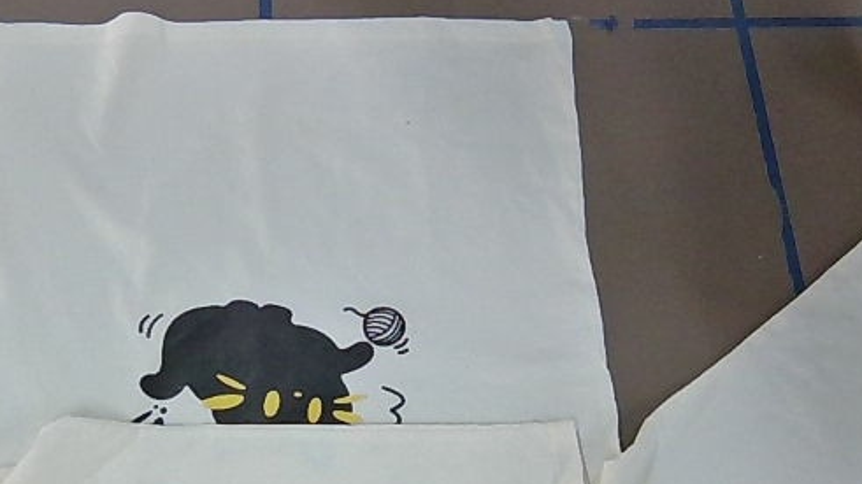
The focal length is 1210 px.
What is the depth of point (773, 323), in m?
0.898
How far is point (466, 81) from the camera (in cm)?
98.3
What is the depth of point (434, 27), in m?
1.001
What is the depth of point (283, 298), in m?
0.886
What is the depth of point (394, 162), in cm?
94.7
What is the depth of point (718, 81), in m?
0.999
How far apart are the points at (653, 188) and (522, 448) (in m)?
0.252
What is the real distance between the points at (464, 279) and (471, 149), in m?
0.120
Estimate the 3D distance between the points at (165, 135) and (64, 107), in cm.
8.5
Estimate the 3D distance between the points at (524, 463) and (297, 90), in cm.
35.3
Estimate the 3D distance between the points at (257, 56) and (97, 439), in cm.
34.5
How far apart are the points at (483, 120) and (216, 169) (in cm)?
21.6
